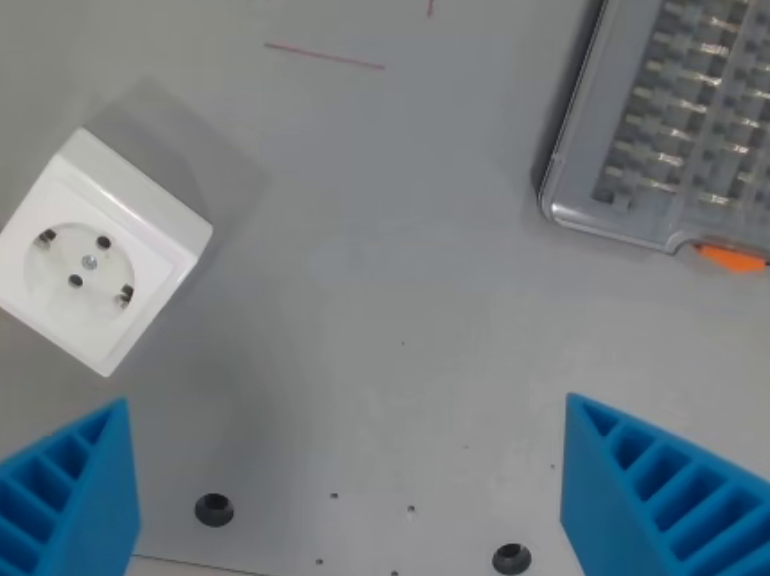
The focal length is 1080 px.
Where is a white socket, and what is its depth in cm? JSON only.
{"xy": [97, 246], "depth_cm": 40.8}
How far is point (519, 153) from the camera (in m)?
0.43
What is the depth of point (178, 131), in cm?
42.2
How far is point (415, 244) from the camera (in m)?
0.44
